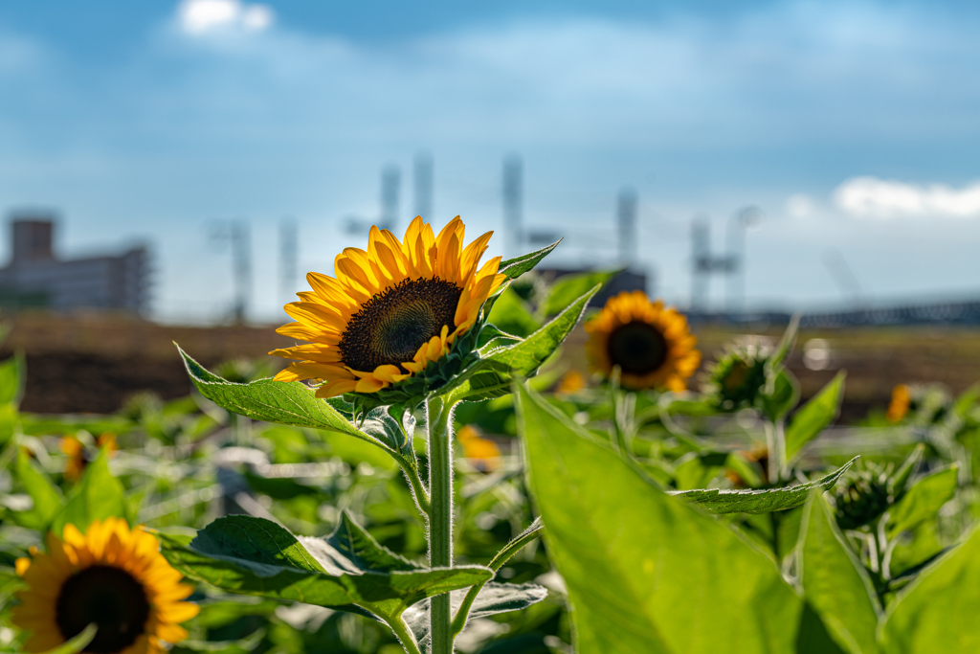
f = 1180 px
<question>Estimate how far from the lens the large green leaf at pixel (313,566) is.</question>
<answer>0.617 metres</answer>
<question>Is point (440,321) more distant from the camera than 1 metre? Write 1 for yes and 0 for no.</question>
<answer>0</answer>
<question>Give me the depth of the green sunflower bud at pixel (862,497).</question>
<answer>0.842 metres</answer>
